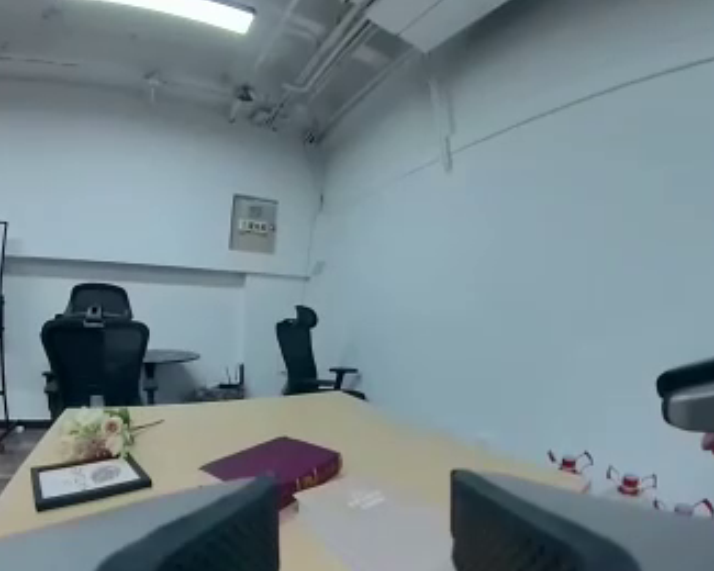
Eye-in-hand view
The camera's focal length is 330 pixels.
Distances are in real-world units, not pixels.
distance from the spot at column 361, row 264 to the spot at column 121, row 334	181 centimeters
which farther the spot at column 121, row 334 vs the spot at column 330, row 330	the spot at column 330, row 330
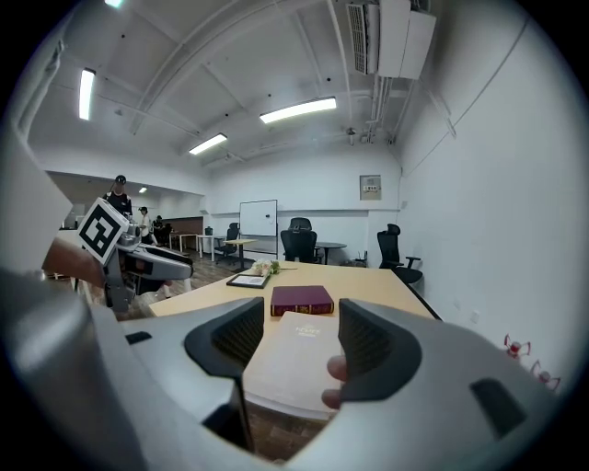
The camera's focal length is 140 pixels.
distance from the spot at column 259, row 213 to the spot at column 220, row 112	246 centimeters
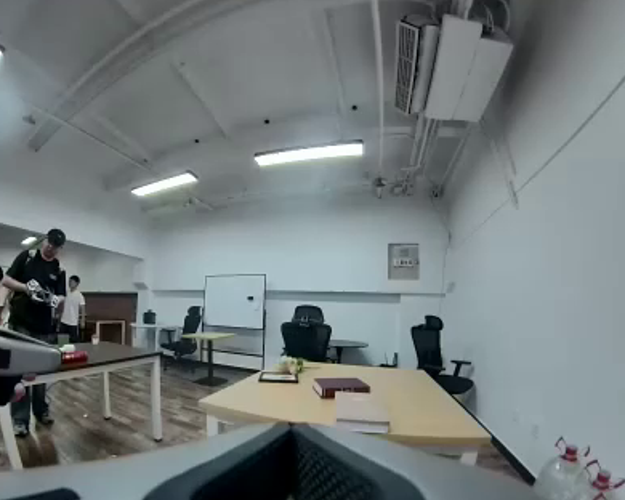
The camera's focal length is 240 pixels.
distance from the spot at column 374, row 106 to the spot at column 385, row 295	246 centimeters
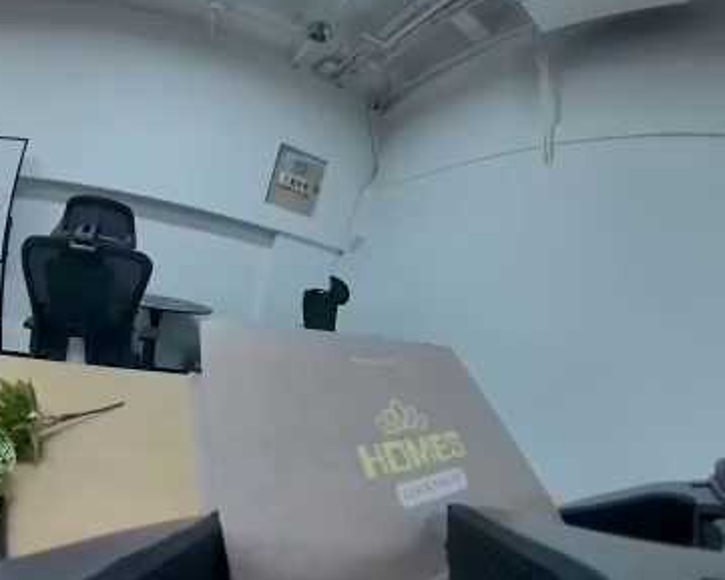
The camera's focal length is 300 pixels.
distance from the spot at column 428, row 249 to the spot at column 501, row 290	65 centimeters
